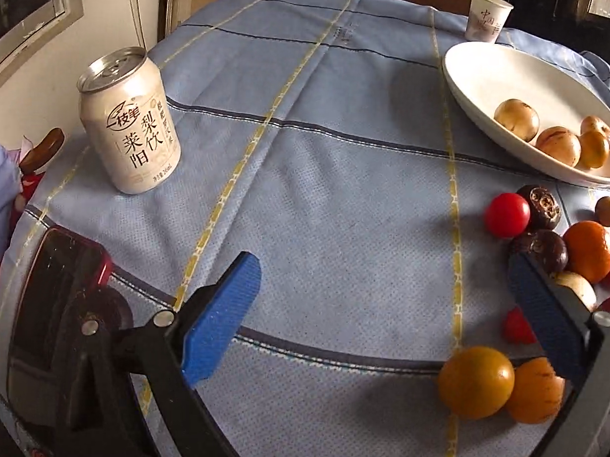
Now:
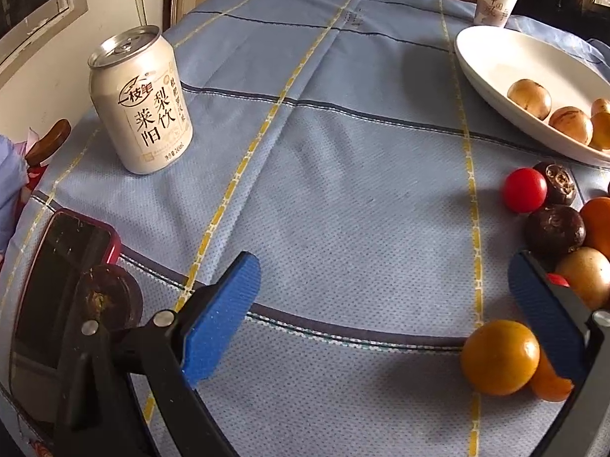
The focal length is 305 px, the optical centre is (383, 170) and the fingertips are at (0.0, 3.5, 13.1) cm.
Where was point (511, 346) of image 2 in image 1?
[487, 372]
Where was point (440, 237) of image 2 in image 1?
[421, 262]
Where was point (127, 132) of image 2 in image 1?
[115, 154]
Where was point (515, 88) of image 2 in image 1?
[502, 109]
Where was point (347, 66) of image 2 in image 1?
[335, 85]
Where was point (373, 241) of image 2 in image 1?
[354, 266]
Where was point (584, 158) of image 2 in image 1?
[571, 178]
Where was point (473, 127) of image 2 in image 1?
[459, 149]
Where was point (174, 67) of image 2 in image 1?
[161, 89]
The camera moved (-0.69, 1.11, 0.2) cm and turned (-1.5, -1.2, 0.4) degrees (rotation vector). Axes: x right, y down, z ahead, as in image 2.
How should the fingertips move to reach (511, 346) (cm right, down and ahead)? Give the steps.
Match in image 1: (487, 372)
Lens distortion: too large to triangulate
Depth: about 10.7 cm
Right of the camera: about 5.5 cm
Down from the camera: about 7.6 cm
Offset = (right, down, depth) - fingertips = (5.5, 7.6, 10.7) - (0.0, 3.5, 13.1) = (5.5, 4.1, -2.4) cm
Between the fingers? no
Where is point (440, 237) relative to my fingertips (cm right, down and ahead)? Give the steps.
Match in image 1: (421, 262)
Lens distortion: too large to triangulate
Depth: about 17.9 cm
Right of the camera = (x - centre x) * depth / focal length = (440 - 383) * 17.9 / 305 = 3.3 cm
Down from the camera = (y - centre y) * depth / focal length = (237 - 170) * 17.9 / 305 = 3.9 cm
Offset = (right, down, depth) - fingertips = (3.3, 3.9, 17.9) - (0.0, 3.5, 13.1) = (3.3, 0.4, 4.8) cm
Between the fingers? no
